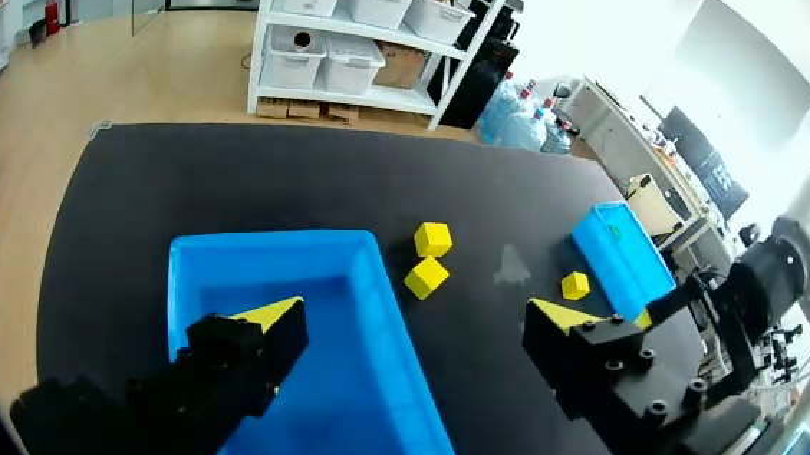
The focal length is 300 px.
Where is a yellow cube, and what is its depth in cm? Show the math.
Location: (427, 273)
Edge pixels: (411, 290), (440, 264)
Span in the image = √((440 − 411)² + (290 − 264)²) = 39 px
Real span ≈ 4.1 cm
Depth = focal length × real span ÷ span in the image = 300 × 4.1 ÷ 39 = 31.5 cm
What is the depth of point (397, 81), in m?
1.711
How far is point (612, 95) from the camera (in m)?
2.372
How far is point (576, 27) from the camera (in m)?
2.246
